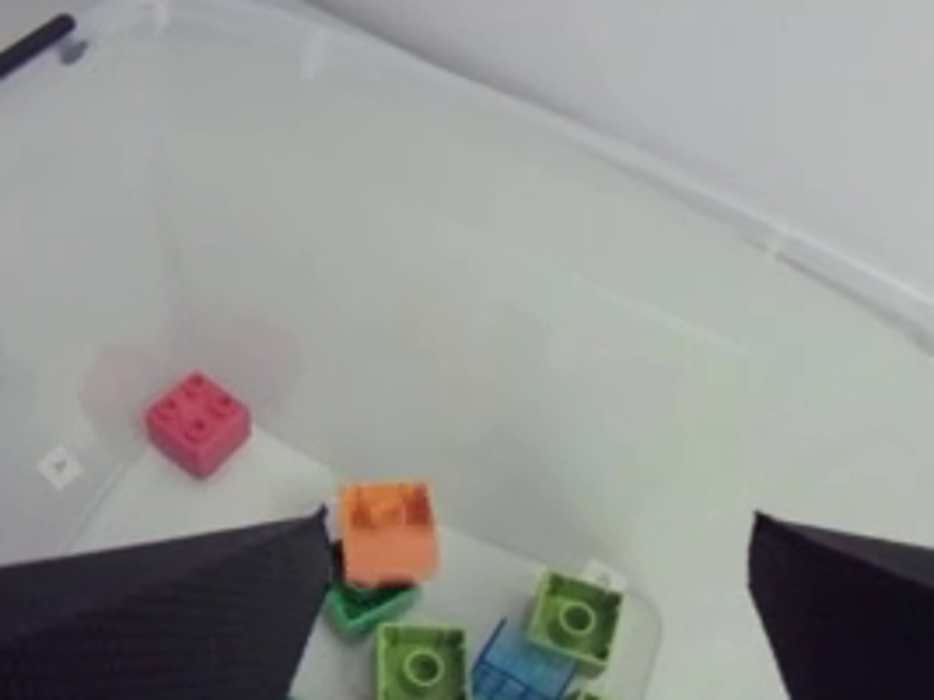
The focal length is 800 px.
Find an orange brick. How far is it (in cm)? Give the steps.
Location: (386, 526)
Endpoints: (386, 484), (386, 586)
Size in pixels = 586 - 484 = 102 px
Real size: about 3.6 cm
Distance = focal length * real size / size in pixels = 800 * 3.6 / 102 = 28.2 cm
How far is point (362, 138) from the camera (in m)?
0.226
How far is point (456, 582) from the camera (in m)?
0.303
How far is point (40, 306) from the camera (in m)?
0.330
